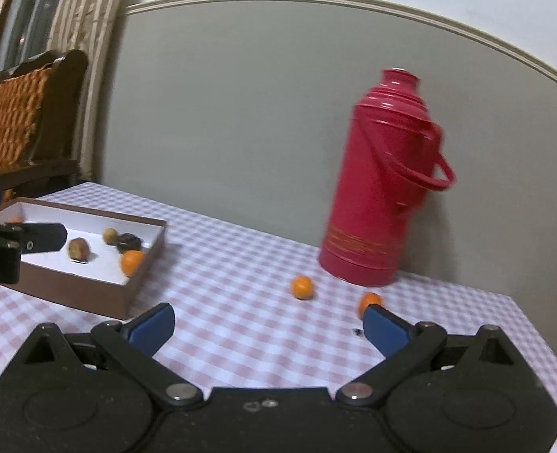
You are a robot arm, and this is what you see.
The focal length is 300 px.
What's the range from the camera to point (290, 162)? Around 62.9 cm.
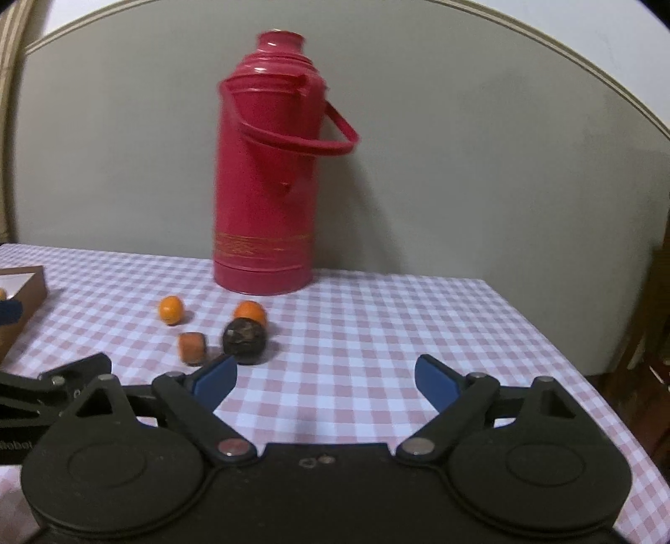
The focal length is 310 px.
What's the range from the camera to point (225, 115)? Around 34.3 cm.
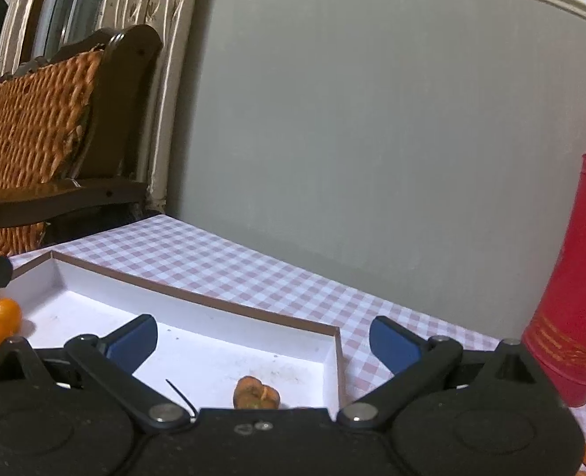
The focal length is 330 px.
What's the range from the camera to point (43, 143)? Around 55.0 cm.
